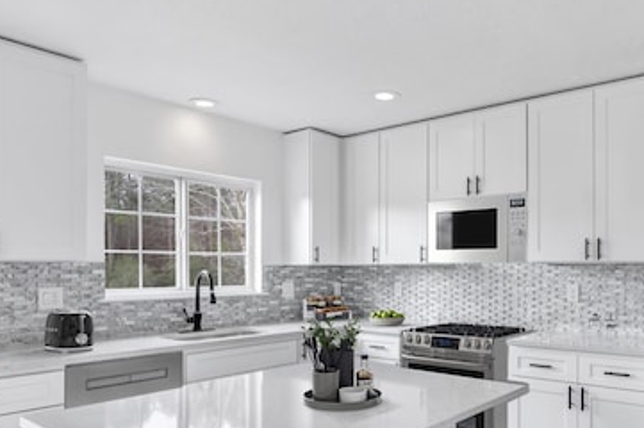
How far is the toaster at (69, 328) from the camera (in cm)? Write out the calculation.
Edges: (44, 330), (94, 330)
Actual span ≈ 26.0 cm
Span in the image = 94 - 44 = 50 px
Focal length ≈ 560 px
Depth = focal length * actual span / span in the image = 560 * 26.0 / 50 = 291.2 cm
